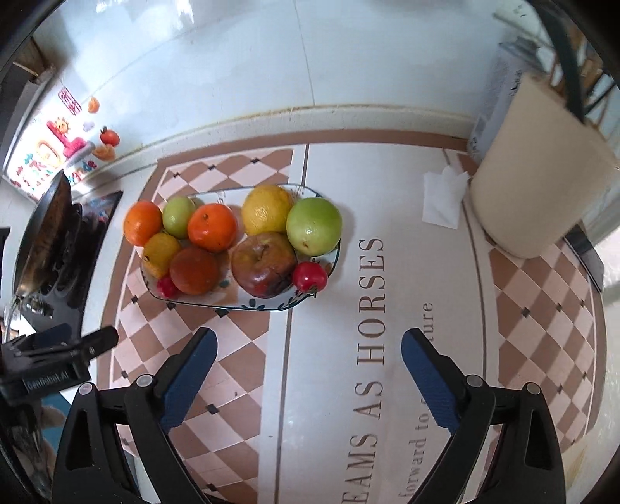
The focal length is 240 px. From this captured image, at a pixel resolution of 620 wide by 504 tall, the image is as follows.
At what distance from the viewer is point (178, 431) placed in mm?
218

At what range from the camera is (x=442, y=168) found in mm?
304

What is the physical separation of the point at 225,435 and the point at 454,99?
1.887ft

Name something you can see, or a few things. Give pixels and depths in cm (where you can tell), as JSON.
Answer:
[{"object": "bruised red apple", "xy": [264, 264], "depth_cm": 21.4}, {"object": "yellow lemon", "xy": [267, 209], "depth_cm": 23.9}, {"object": "white tissue", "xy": [442, 197], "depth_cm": 26.5}, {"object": "patterned rectangular plate", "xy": [267, 306], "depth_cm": 23.7}, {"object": "dark pan", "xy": [42, 229]}, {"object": "beige cylindrical container", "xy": [538, 174]}]

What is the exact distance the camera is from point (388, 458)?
0.595ft

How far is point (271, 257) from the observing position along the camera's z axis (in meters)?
0.216

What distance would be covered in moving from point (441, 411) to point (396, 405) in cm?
16.7

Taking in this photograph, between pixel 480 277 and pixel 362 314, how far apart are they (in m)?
0.158

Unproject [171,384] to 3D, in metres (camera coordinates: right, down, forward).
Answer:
(-0.051, 0.045, 0.070)

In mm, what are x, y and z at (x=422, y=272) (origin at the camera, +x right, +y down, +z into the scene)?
(130, 10, 253)

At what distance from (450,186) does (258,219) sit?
245 mm

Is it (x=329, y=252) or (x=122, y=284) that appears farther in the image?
(x=122, y=284)

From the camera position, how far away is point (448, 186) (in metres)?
0.264

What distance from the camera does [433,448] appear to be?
6.90 inches

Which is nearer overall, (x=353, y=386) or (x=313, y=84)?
(x=353, y=386)

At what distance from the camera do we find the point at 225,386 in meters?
0.237

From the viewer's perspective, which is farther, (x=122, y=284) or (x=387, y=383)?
(x=122, y=284)

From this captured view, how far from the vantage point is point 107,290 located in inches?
12.43
